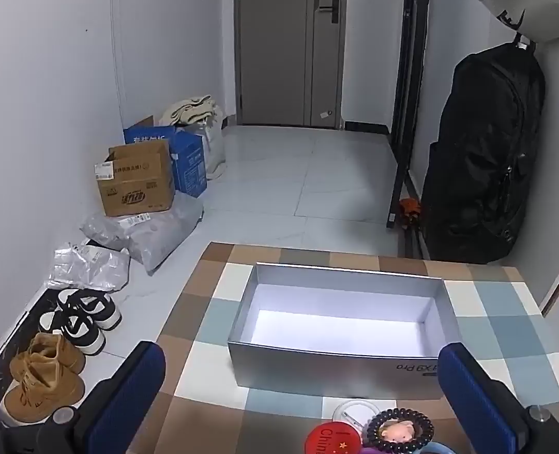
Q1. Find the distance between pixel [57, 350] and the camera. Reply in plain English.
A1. In this image, the depth of pixel [57, 350] is roughly 0.61 m.

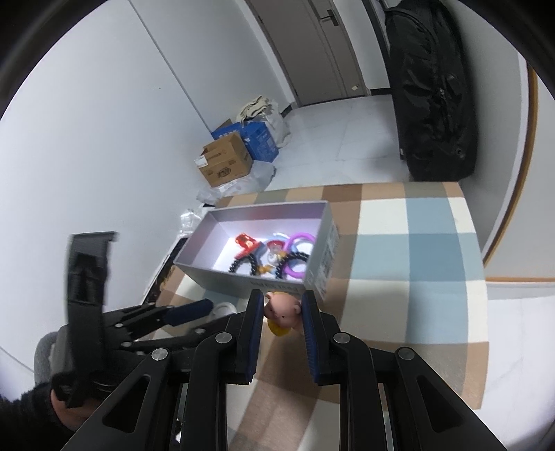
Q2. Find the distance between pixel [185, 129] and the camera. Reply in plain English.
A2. In this image, the depth of pixel [185, 129] is roughly 1.07 m.

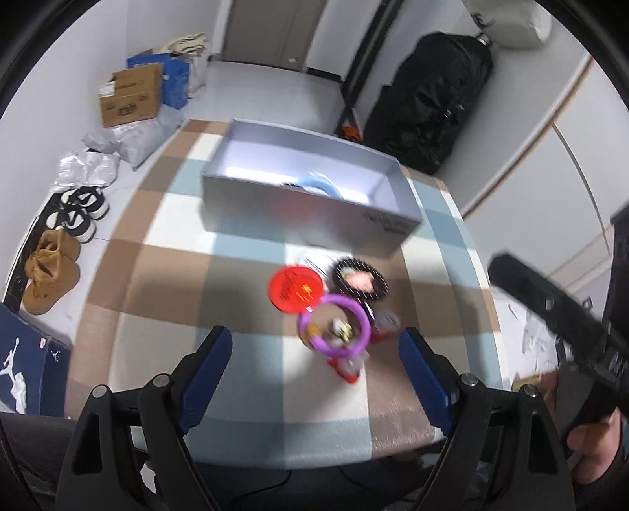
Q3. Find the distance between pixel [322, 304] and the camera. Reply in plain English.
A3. In this image, the depth of pixel [322, 304] is roughly 0.19 m.

